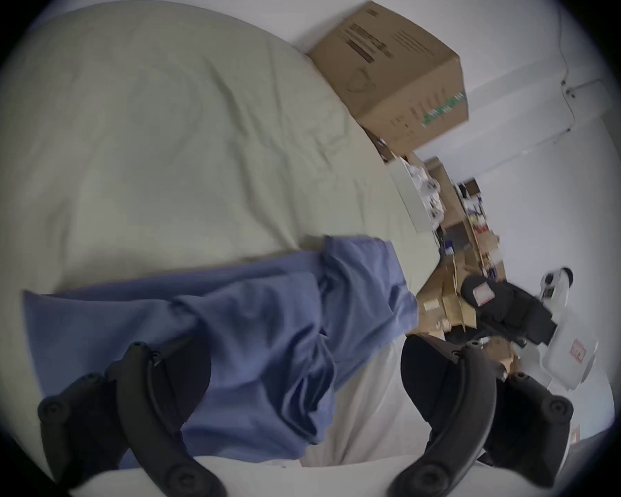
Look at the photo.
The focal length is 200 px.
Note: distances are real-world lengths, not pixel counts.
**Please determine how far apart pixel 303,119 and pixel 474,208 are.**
Roughly 114 inches

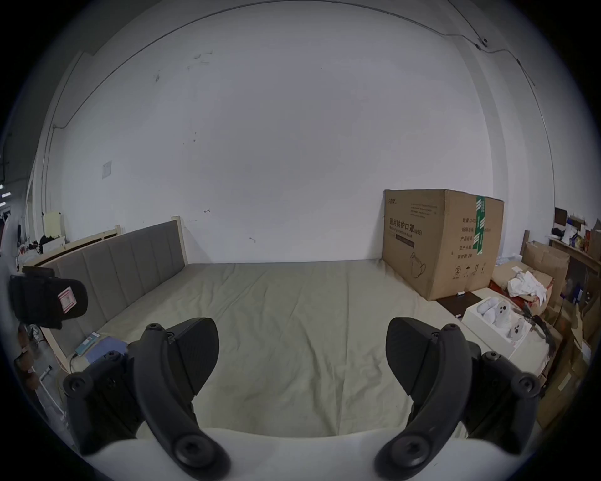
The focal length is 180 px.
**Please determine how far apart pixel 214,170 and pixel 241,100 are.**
Roughly 21 inches

